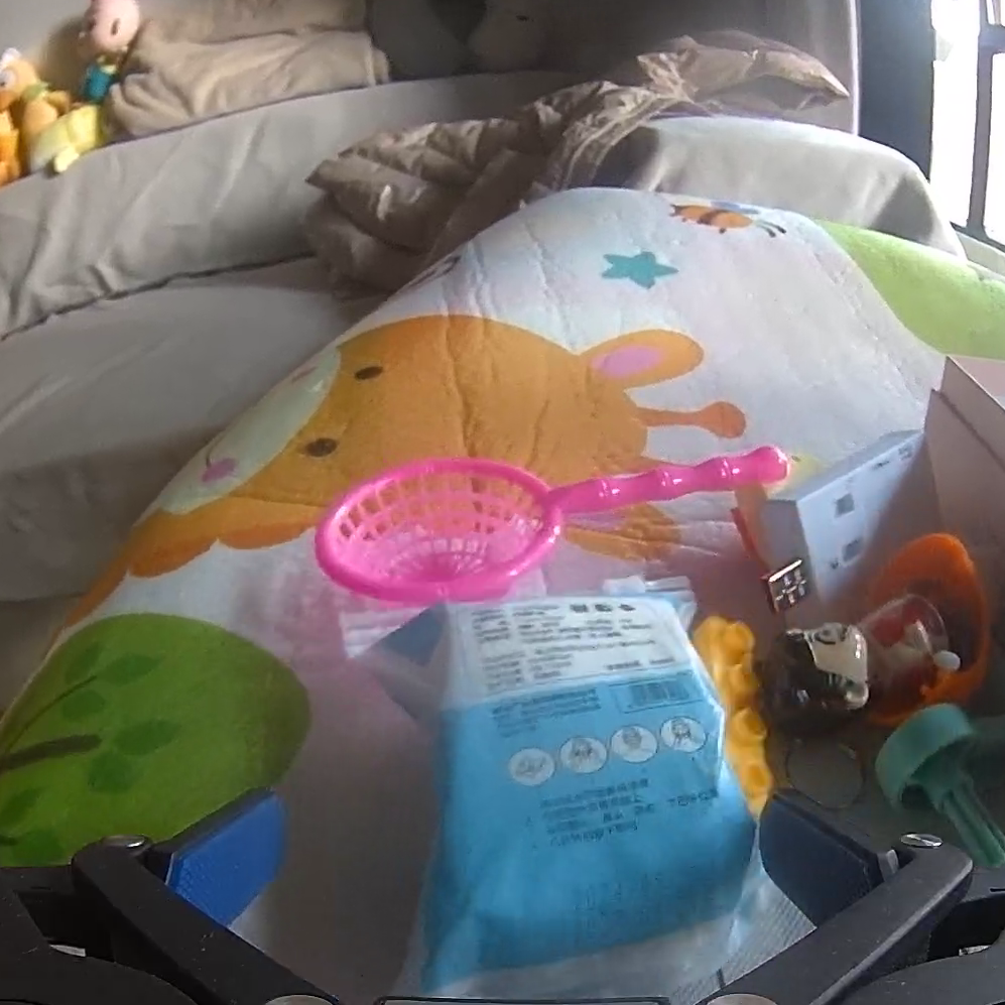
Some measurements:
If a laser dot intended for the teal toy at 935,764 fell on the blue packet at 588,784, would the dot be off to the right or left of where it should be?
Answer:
Left.
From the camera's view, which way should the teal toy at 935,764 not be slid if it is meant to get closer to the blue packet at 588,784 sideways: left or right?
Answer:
Right.
